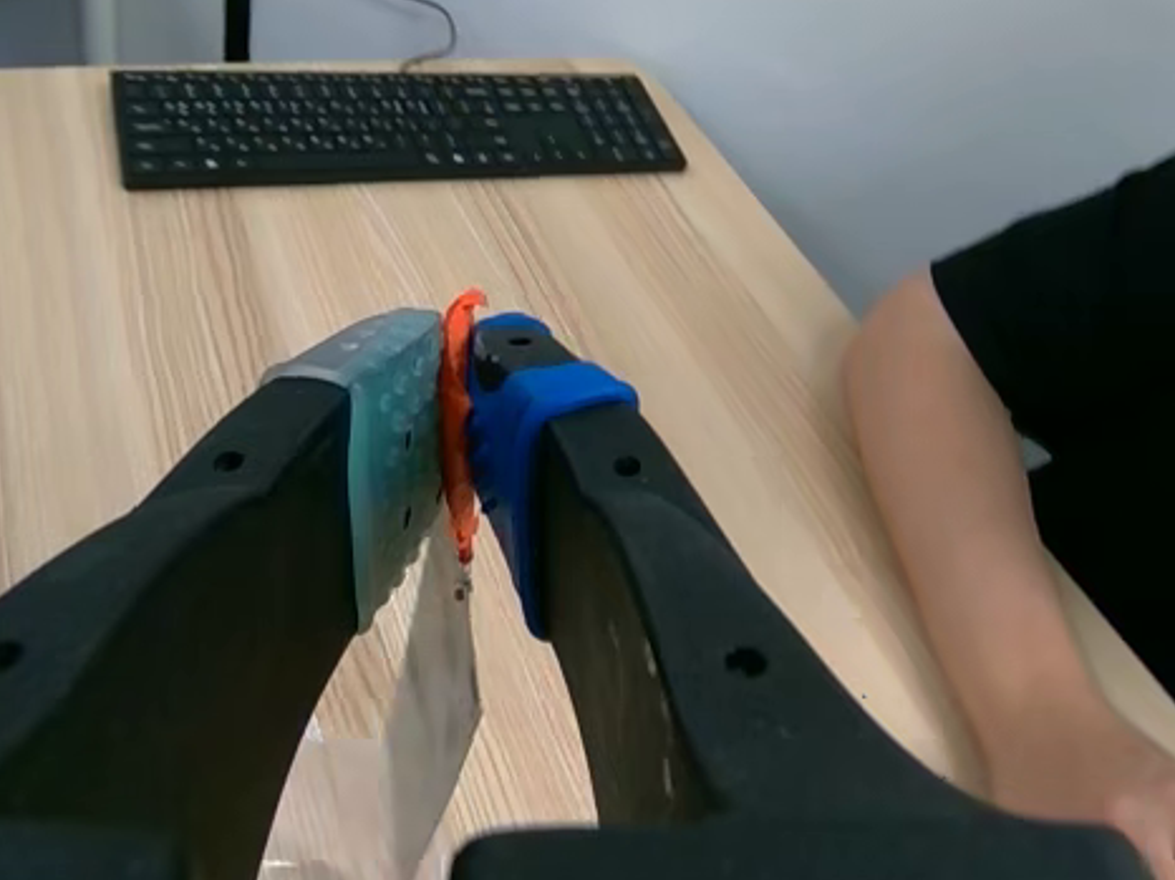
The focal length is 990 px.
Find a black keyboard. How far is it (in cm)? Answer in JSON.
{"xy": [195, 127], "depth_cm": 65.9}
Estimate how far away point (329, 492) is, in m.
0.098
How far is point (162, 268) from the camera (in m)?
0.582
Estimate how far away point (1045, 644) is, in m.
0.475
